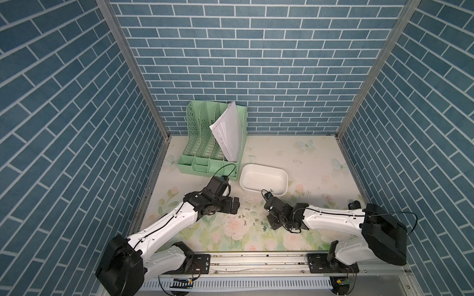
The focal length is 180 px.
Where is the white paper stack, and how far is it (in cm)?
(227, 129), 92.3 cm
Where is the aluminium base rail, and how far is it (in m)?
(286, 274), 0.734 m
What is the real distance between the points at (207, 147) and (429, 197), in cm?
105.9
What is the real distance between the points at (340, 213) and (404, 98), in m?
0.60
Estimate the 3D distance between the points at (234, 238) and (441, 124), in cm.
88.6
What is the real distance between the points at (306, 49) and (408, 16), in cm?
40.0
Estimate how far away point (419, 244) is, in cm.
69.8
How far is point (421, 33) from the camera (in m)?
0.68
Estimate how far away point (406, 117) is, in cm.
75.3
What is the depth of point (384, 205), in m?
0.88
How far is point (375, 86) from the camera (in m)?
0.94
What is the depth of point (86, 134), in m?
0.64
